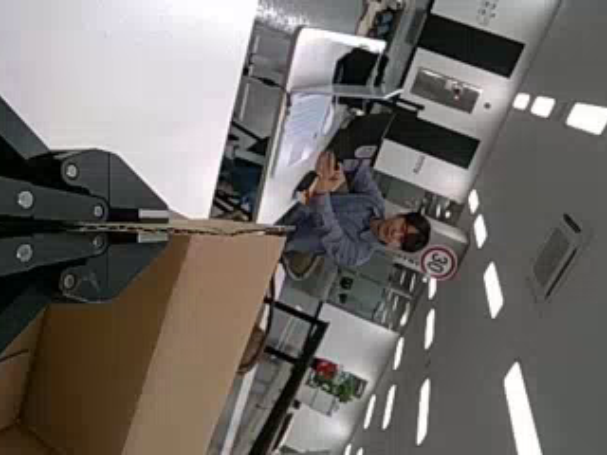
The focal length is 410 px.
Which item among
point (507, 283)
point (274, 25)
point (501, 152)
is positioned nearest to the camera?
point (274, 25)

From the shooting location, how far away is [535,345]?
3.599 m

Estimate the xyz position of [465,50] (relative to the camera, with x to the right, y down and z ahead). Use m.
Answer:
(3.752, -4.109, 9.178)

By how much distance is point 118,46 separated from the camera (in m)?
0.328

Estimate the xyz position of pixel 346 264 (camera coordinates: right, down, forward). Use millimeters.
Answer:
(211, 180, 1994)

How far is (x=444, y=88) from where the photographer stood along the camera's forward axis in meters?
9.606

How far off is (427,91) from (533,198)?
17.677 ft

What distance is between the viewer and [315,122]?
130.4 cm

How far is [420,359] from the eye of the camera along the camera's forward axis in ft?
26.300

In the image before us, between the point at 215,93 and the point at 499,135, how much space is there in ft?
32.997

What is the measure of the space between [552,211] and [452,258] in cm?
122.8

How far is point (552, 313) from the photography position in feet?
11.498

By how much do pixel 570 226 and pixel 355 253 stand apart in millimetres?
2934

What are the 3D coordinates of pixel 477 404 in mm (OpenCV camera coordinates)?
(1938, 1983, 4434)

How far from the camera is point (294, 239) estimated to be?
2066 mm

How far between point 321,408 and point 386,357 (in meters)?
10.158

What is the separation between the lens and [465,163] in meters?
9.902

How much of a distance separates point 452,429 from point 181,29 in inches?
219.40

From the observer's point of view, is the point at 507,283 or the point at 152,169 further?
the point at 507,283

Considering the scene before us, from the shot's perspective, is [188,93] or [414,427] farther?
[414,427]

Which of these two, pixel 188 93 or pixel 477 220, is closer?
pixel 188 93

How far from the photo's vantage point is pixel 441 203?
1042.9cm

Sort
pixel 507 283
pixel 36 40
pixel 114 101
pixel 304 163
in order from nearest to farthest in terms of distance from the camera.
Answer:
1. pixel 36 40
2. pixel 114 101
3. pixel 304 163
4. pixel 507 283
